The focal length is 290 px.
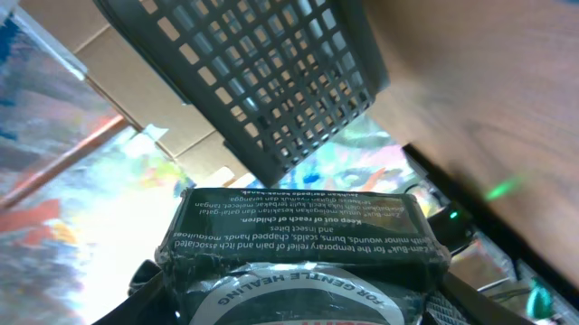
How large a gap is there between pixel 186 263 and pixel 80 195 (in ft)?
3.65

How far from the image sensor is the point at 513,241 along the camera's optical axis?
1.312 ft

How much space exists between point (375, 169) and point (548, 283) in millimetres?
809

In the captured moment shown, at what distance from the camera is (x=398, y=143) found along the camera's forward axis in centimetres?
70.8

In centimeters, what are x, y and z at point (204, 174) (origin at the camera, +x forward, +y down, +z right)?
(99.2, 4.5, -27.7)

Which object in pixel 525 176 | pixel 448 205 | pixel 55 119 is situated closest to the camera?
pixel 525 176

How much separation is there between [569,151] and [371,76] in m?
0.30

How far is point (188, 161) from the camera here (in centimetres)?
95.5

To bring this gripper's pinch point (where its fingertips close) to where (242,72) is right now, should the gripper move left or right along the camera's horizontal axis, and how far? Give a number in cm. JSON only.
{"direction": "left", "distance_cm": 6.2}

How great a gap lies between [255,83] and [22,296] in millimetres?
1302

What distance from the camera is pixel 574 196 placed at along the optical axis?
0.769 feet

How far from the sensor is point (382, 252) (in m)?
0.07

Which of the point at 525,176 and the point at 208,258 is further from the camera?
the point at 525,176

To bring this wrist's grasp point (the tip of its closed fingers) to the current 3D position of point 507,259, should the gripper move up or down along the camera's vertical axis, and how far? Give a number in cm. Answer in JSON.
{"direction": "down", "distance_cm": 9.8}

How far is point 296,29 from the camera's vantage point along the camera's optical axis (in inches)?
15.60

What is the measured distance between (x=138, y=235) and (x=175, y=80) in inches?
34.27

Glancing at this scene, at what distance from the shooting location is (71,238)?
40.00 inches

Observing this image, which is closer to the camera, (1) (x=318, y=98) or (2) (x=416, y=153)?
(1) (x=318, y=98)

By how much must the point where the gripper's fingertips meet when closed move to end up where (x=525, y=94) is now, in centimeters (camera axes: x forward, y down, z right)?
(12.2, -8.5, 17.8)

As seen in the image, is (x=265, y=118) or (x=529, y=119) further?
(x=265, y=118)

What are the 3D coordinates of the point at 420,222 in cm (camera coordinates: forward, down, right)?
(7.4, 1.6, 3.4)

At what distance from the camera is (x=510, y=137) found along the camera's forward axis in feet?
0.87

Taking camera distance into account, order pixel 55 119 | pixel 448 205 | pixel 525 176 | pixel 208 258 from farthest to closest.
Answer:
pixel 55 119
pixel 448 205
pixel 525 176
pixel 208 258

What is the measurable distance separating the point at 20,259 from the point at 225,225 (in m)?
1.35

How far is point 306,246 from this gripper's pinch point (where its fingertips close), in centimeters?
3.2

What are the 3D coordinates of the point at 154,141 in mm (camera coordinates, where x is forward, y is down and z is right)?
(896, -61, -406)

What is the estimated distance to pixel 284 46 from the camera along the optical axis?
1.328 feet
